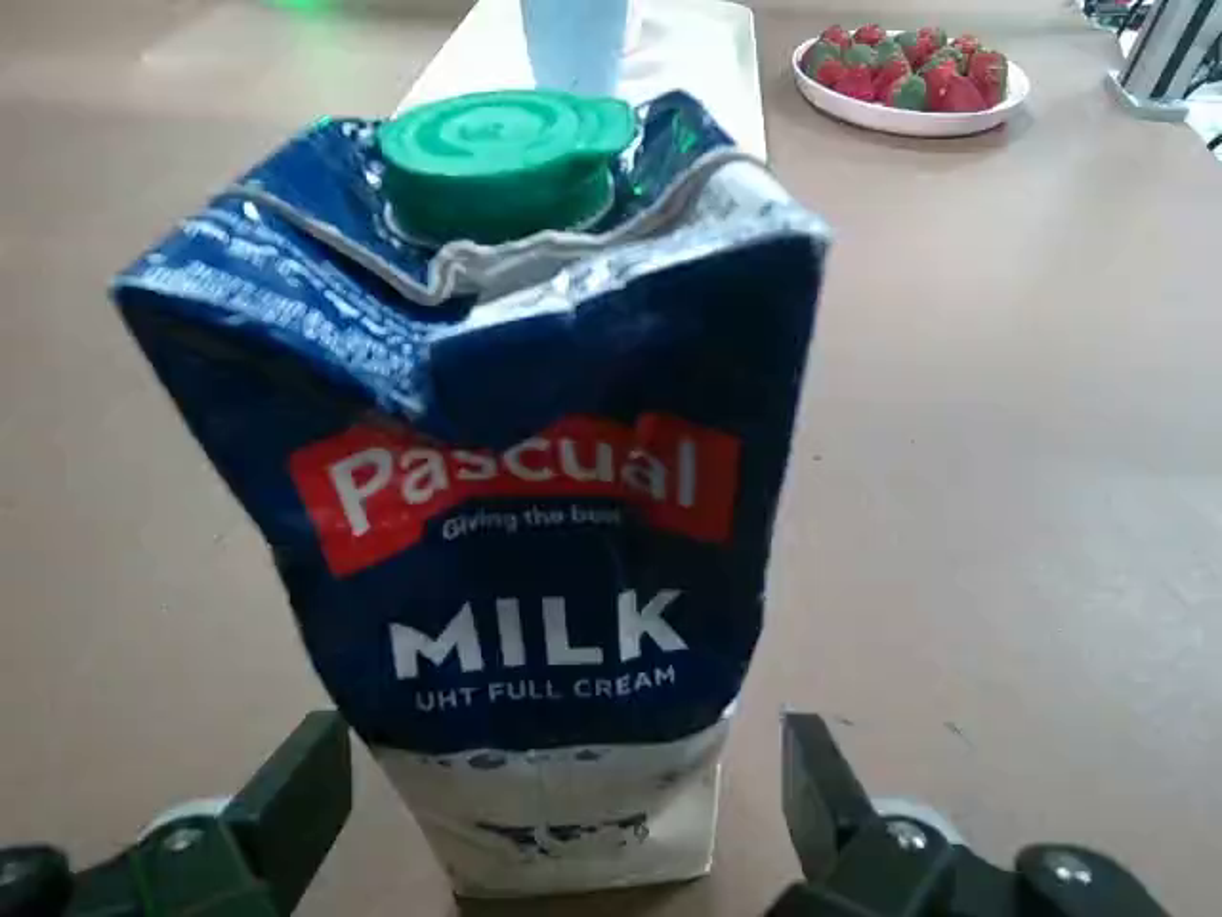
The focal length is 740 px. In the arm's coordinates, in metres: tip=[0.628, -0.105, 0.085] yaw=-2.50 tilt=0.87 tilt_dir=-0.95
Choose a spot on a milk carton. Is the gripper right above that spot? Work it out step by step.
Milk carton: at (526, 497)
Where the gripper would land: (573, 720)
Error right in the image ≈ -0.005 m
Error up in the image ≈ -0.005 m (as if seen from straight overhead; perspective puts the point's pixel above the landing spot)
Image right, in the arm's axes = (cos(yaw), sin(yaw)) = (cos(-2.50), sin(-2.50)) = (-0.801, -0.598)
Image up, in the arm's axes = (-sin(yaw), cos(yaw)) = (0.598, -0.801)
Move = error right · image right + error up · image up = -0.005 · (-0.801, -0.598) + (-0.005) · (0.598, -0.801) = (0.001, 0.007) m
Target = tip + move = (0.628, -0.105) + (0.001, 0.007) = (0.629, -0.098) m
Distance to move = √(0.001² + 0.007²) = 0.007 m
Lined up (within 0.02 m)? 0.007 < 0.02, so yes
